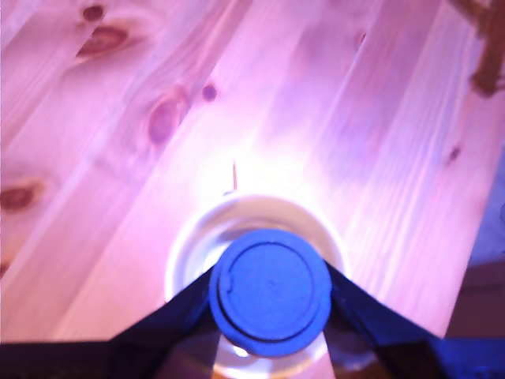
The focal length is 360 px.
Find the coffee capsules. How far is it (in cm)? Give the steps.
Position in the image: (271, 291)
Endpoints: (266, 356), (273, 230)
Size in the image = √((273 - 266)² + (356 - 230)²) = 126 px
Physical size ≈ 3.3 cm
Distance = focal length × physical size / size in the image = 360 × 3.3 / 126 = 9.4 cm
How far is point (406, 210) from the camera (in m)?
0.255
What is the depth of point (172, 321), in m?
0.085
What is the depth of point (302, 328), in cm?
9.2
